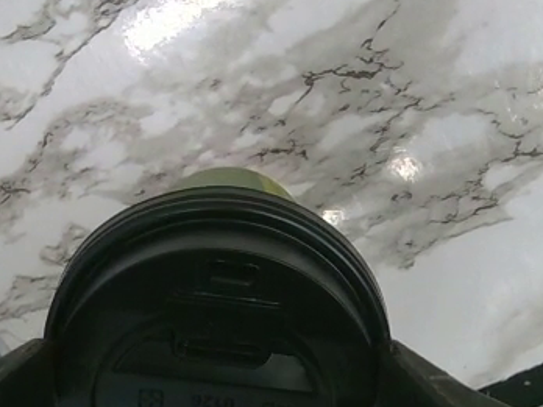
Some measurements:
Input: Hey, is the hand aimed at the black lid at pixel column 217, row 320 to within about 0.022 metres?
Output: yes
